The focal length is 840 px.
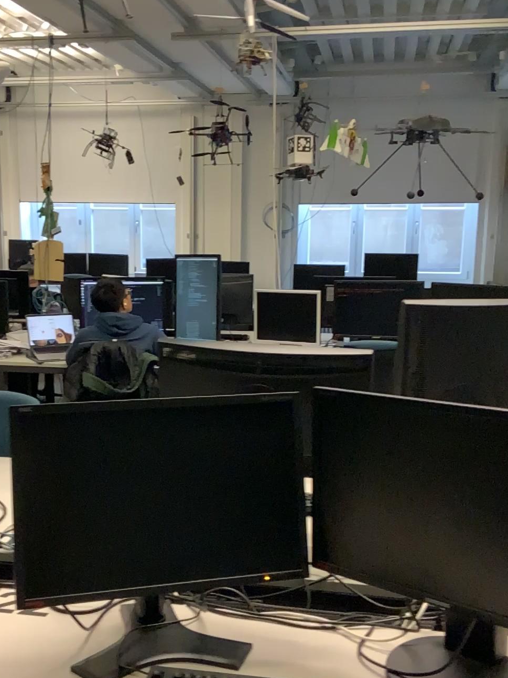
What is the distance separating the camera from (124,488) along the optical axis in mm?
1524

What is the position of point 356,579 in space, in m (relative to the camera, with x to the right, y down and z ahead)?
(0.20, 0.46, 1.60)

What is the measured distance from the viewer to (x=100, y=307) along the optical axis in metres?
4.73

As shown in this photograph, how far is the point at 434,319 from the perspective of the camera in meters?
2.06

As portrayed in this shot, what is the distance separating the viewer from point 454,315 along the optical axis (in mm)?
2058

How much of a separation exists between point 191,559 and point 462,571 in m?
0.49

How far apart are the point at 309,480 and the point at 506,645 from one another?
0.50 meters

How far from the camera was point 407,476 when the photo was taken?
1.50 m

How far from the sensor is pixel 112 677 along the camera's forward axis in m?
1.49

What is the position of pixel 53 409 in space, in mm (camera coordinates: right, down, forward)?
(-364, 129, 1503)

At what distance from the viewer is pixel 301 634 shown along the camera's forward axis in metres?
1.66

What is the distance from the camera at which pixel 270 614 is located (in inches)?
68.8

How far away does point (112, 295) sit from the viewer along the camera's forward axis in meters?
4.74

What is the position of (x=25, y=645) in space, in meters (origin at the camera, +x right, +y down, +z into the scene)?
(-0.44, 0.60, 1.59)

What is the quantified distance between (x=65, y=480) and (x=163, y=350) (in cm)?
76
